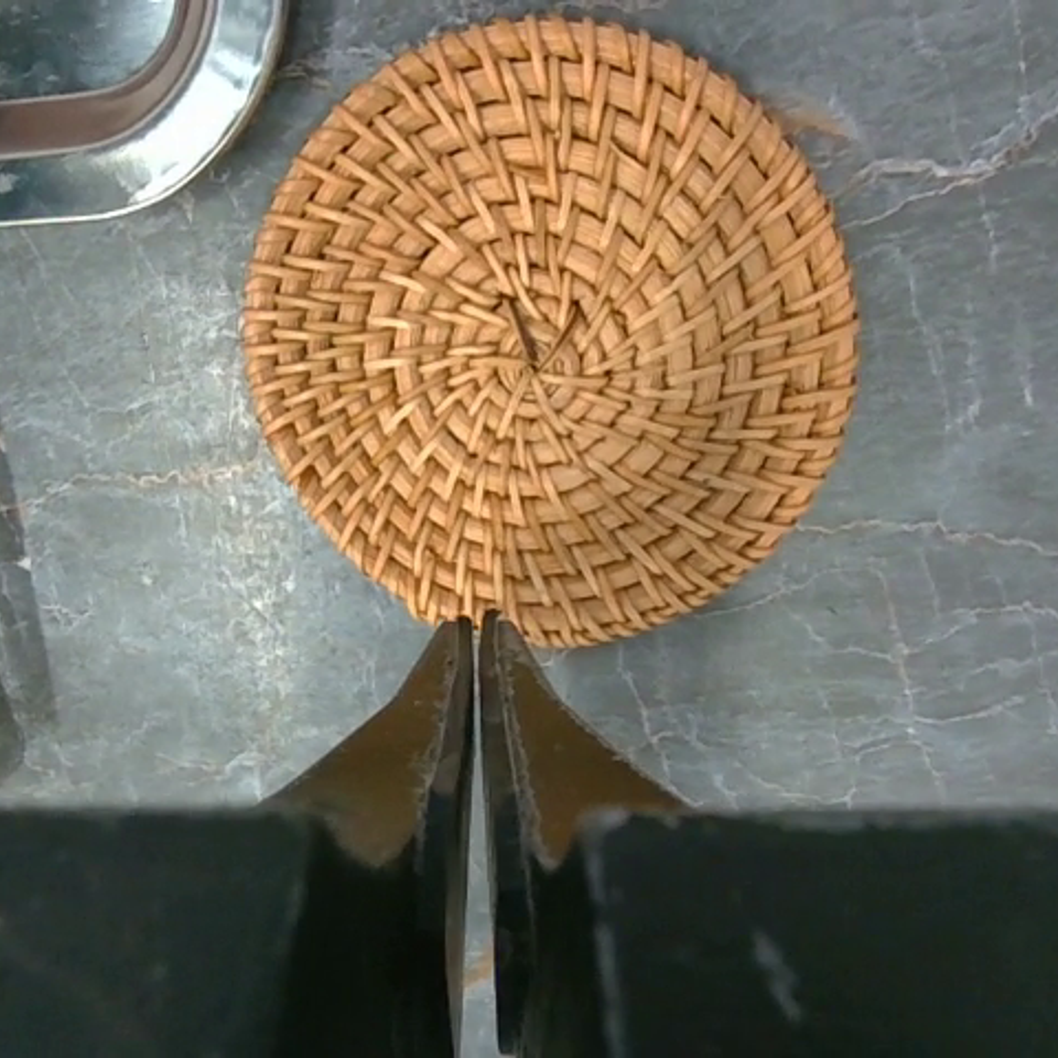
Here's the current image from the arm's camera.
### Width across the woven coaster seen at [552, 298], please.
9.6 cm

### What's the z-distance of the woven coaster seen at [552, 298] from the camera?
15.2 cm

